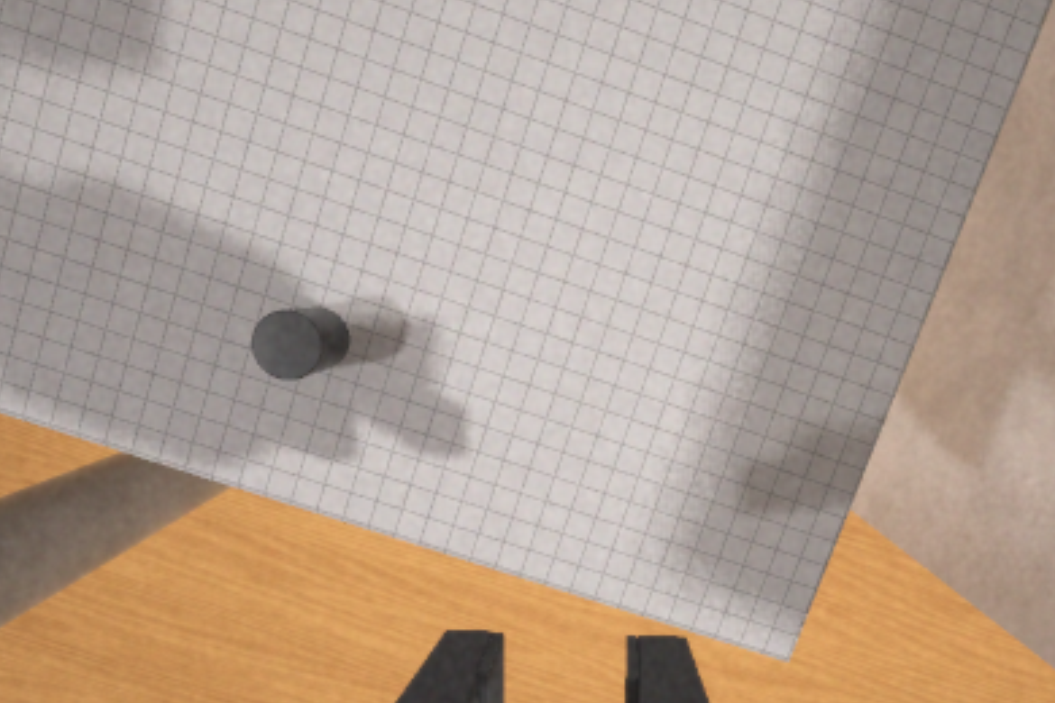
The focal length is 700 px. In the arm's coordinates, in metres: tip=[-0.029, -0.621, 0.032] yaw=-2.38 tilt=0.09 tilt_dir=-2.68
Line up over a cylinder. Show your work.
Cylinder: at (298, 342)
Going straight down, the gripper lands at: (564, 510)
Offset right in the picture ≈ -0.072 m
Offset up in the picture ≈ 0.056 m
Picture right, in the arm's axes = (cos(yaw), sin(yaw)) = (cos(-2.38), sin(-2.38)) = (-0.724, -0.690)
Picture up, in the arm's axes = (-sin(yaw), cos(yaw)) = (0.690, -0.724)
Move = offset right * picture right + offset up * picture up = -0.072 * (-0.724, -0.690) + 0.056 * (0.690, -0.724) = (0.091, 0.009) m
Goal = tip + move = (-0.029, -0.621) + (0.091, 0.009) = (0.062, -0.612) m
Distance to move = sqrt(0.091^2 + 0.009^2) = 0.091 m
Lined up already (within 0.02 m)? 0.091 >= 0.02, so no
